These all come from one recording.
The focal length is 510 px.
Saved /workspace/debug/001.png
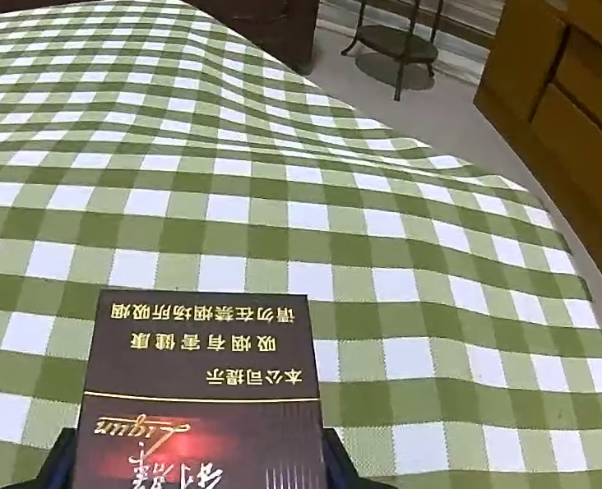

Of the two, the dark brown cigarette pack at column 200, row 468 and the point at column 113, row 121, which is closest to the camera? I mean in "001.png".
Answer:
dark brown cigarette pack at column 200, row 468
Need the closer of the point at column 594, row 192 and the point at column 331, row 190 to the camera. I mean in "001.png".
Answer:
point at column 331, row 190
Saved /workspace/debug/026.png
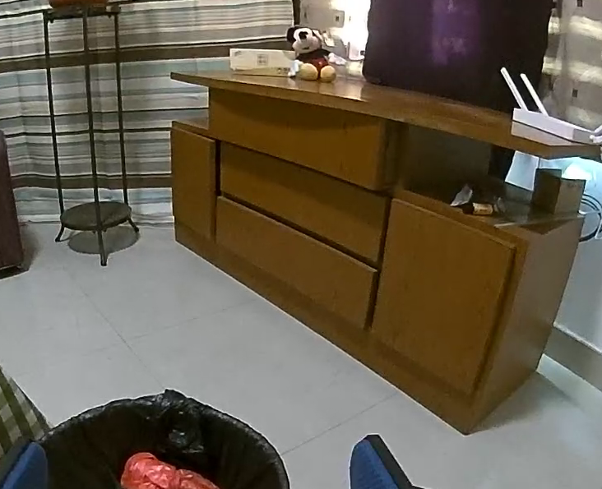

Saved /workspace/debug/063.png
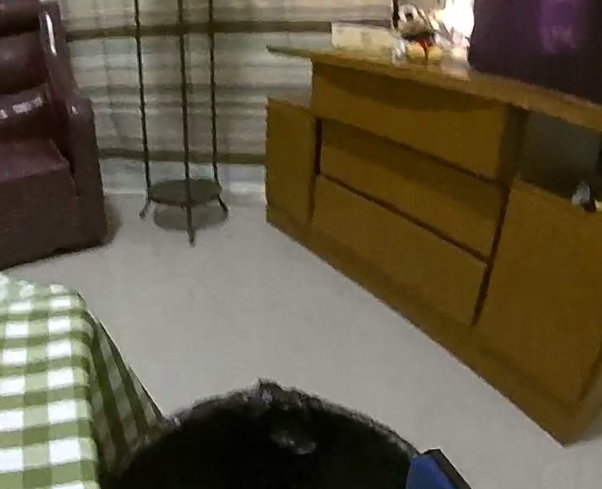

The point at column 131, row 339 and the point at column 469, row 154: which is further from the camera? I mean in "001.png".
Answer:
point at column 469, row 154
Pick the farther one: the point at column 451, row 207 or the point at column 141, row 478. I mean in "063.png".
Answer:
point at column 451, row 207
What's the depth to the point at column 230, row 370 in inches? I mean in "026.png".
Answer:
50.0
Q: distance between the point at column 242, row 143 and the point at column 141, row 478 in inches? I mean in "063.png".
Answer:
73.4
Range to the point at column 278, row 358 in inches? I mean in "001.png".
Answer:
4.6
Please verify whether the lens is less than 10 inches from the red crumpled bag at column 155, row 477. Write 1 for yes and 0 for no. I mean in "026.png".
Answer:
0
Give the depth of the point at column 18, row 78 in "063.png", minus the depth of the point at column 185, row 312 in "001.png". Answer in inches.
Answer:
65.8
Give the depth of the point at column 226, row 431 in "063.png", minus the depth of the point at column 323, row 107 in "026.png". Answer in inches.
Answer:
-31.9
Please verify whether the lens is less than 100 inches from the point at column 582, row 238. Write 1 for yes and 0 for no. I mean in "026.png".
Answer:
1
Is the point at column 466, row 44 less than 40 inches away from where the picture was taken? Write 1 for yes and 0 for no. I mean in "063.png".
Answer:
0
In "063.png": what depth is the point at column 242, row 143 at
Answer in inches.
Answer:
81.5
